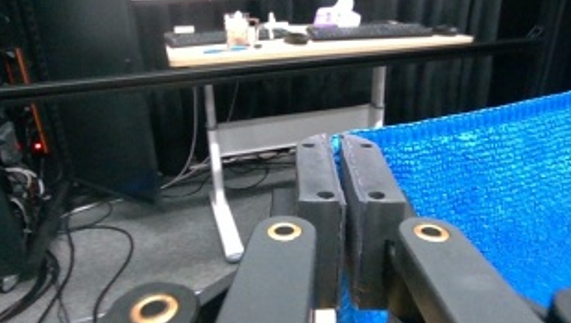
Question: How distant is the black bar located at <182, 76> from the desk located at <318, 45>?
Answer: 48 cm

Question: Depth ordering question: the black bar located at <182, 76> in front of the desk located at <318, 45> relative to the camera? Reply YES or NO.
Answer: YES

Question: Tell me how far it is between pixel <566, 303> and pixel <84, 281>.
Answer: 157 cm

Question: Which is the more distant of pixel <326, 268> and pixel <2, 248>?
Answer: pixel <2, 248>

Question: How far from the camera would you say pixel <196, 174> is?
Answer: 204 cm

